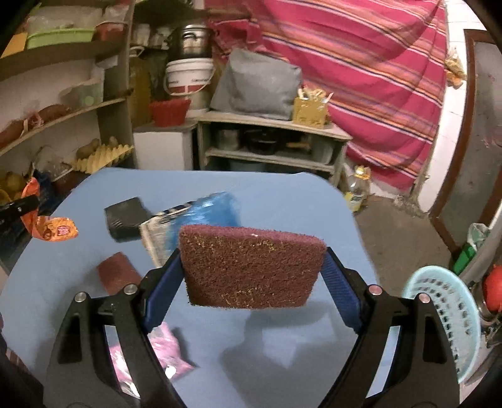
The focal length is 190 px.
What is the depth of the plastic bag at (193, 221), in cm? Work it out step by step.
Real size ≈ 9.9 cm
Opposite edges: (166, 232), (238, 205)
Size in the image = √((238 − 166)² + (232 − 205)²) = 77 px
Depth = focal length × real size ÷ size in the image = 190 × 9.9 ÷ 77 = 24.4 cm
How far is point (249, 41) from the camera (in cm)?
90.5
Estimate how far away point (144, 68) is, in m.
0.80
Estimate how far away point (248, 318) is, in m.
0.20
